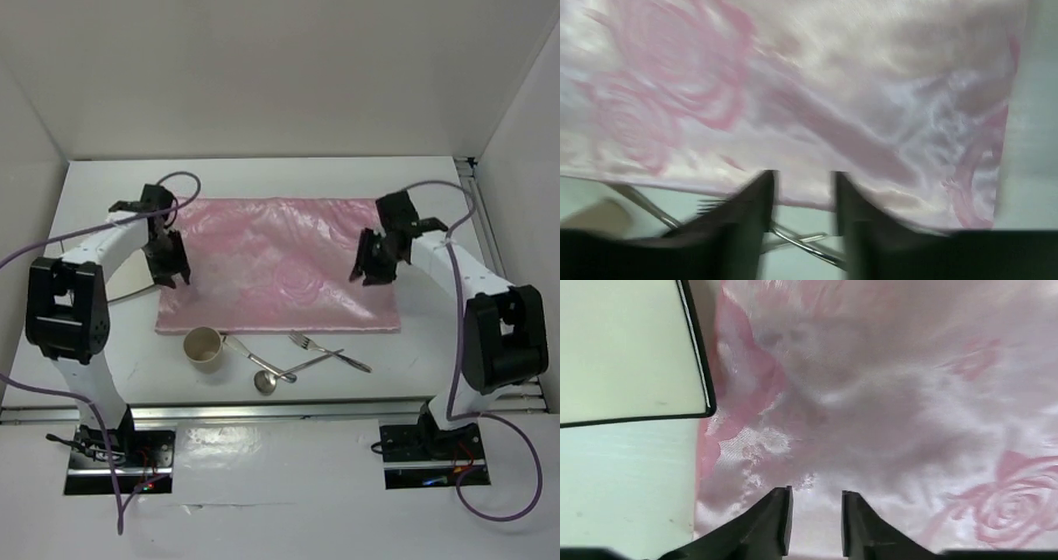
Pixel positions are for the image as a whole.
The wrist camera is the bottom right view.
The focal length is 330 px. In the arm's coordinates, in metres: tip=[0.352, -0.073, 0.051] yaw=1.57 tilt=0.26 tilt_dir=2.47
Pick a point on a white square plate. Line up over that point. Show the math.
White square plate: at (627, 339)
Where the gripper would land: (805, 444)
Gap right in the picture ≈ -0.072 m
Gap up in the picture ≈ 0.060 m
Picture right, in the arm's axes = (cos(yaw), sin(yaw)) = (cos(1.57), sin(1.57)) = (0.001, 1.000)
Picture up, in the arm's axes = (-sin(yaw), cos(yaw)) = (-1.000, 0.001)
Move = gap right × picture right + gap up × picture up = -0.072 × (0.001, 1.000) + 0.060 × (-1.000, 0.001) = (-0.060, -0.072) m
New position = tip + move = (0.352, -0.073) + (-0.060, -0.072) = (0.292, -0.145) m
Distance to move = √((-0.060)² + (-0.072)²) = 0.094 m
Already lined up (within 0.02 m)? 0.094 ≥ 0.02, so no
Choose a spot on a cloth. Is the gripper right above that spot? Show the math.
Cloth: at (911, 381)
Where the gripper would land: (805, 444)
Gap right in the picture ≈ 0.053 m
Gap up in the picture ≈ 0.036 m
Picture right, in the arm's axes = (cos(yaw), sin(yaw)) = (cos(1.57), sin(1.57)) = (0.001, 1.000)
Picture up, in the arm's axes = (-sin(yaw), cos(yaw)) = (-1.000, 0.001)
Move = gap right × picture right + gap up × picture up = 0.053 × (0.001, 1.000) + 0.036 × (-1.000, 0.001) = (-0.036, 0.053) m
New position = tip + move = (0.352, -0.073) + (-0.036, 0.053) = (0.316, -0.020) m
Distance to move = √((-0.036)² + 0.053²) = 0.064 m
Lined up (within 0.02 m)? 0.064 ≥ 0.02, so no
